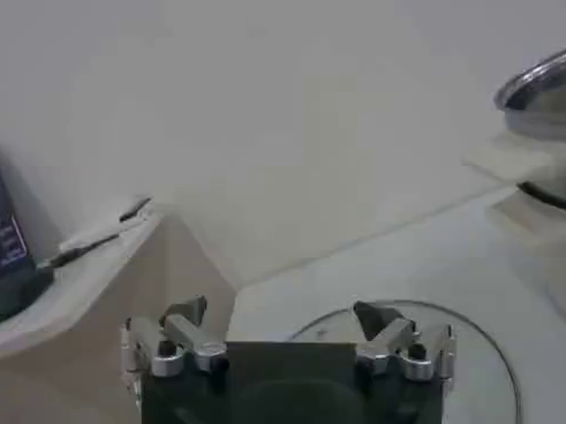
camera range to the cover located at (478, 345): 0.401 metres
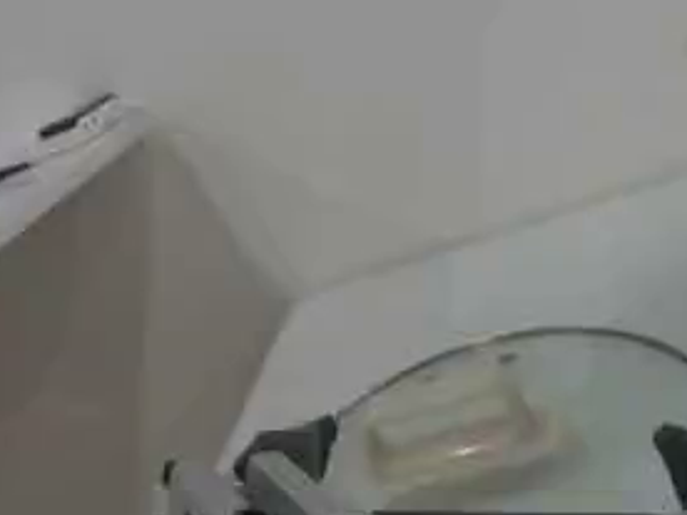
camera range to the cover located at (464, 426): 0.440 metres
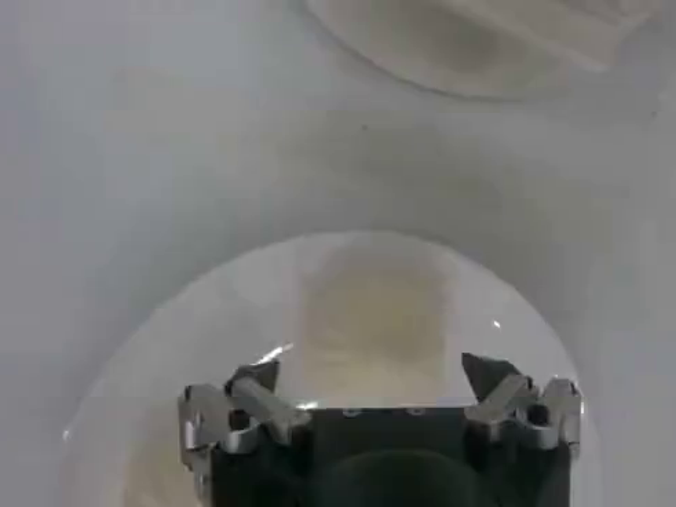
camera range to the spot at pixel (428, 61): 0.288 metres
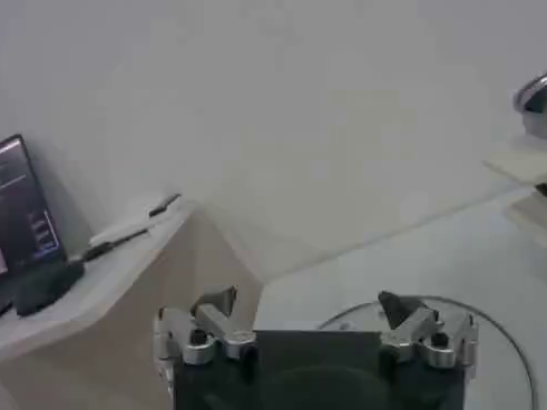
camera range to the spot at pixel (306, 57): 0.607 metres
